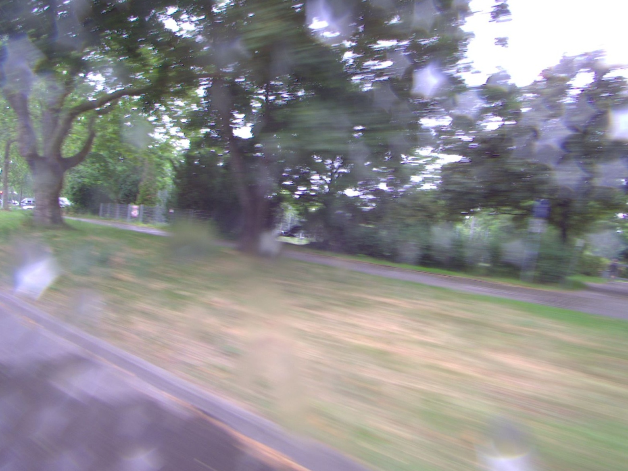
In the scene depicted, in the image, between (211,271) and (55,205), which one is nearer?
(211,271)

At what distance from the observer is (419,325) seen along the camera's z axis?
18.5ft

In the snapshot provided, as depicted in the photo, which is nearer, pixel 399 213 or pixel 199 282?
pixel 199 282

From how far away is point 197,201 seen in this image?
83.5 ft

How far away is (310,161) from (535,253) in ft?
31.5

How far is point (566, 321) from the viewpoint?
618cm

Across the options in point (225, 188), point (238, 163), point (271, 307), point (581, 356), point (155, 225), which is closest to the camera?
point (581, 356)

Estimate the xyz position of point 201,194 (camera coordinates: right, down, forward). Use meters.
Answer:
(-6.73, -2.36, 23.91)

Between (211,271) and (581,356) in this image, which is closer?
(581,356)

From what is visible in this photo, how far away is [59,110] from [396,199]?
47.2 ft

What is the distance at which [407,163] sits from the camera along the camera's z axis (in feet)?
19.0

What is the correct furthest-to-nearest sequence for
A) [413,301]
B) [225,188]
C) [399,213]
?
[225,188] → [399,213] → [413,301]

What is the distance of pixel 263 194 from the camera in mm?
10555

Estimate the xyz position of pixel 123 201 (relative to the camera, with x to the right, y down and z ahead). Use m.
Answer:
(-15.90, -2.72, 33.52)

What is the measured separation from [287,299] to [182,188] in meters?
20.7

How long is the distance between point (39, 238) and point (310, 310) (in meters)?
11.0

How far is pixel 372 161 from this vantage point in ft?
18.9

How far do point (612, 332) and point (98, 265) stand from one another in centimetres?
942

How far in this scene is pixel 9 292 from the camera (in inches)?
262

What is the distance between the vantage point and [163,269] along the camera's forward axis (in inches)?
338

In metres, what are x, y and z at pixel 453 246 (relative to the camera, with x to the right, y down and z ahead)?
(5.30, 0.42, 15.07)

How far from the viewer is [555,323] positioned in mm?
6090

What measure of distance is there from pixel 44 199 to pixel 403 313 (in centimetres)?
1425
